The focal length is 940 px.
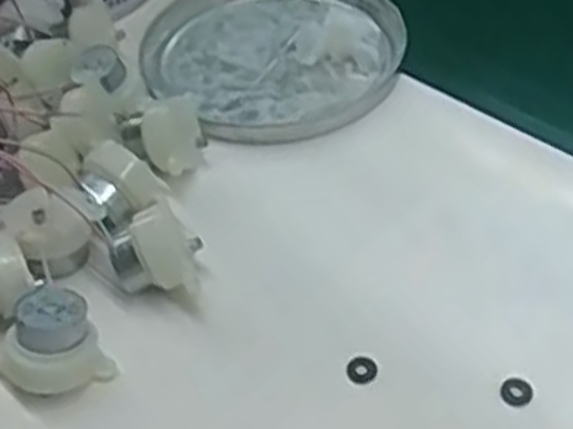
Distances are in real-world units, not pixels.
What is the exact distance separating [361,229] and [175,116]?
9.2 centimetres

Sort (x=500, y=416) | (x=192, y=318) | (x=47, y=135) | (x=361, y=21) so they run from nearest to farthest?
(x=500, y=416), (x=192, y=318), (x=47, y=135), (x=361, y=21)

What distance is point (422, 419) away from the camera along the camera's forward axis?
0.318 metres

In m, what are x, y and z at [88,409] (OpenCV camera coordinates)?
(-0.069, 0.068, 0.333)

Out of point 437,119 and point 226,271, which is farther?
point 437,119

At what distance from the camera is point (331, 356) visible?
33.8 cm

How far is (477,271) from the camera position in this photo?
35.9 centimetres

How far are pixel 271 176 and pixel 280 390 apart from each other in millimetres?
108

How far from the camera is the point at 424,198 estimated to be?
1.263 ft

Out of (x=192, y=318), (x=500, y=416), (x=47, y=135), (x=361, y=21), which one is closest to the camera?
(x=500, y=416)

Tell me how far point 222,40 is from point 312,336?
19.9 centimetres

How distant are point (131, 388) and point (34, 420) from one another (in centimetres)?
3.5

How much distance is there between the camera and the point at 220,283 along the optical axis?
36.7 cm

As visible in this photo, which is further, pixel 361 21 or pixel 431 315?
pixel 361 21

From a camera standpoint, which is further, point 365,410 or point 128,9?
point 128,9

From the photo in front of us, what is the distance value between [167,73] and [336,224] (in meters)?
0.143

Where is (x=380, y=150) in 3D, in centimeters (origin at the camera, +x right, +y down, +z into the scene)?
(4.1, -2.8, 40.8)

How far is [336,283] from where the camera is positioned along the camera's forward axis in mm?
358

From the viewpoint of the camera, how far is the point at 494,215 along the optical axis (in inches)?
15.00

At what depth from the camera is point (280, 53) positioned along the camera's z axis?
47.2cm

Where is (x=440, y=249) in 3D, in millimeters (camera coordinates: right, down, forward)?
(60, 14, 367)

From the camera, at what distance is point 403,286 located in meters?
0.355

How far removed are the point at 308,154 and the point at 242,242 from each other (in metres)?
0.059
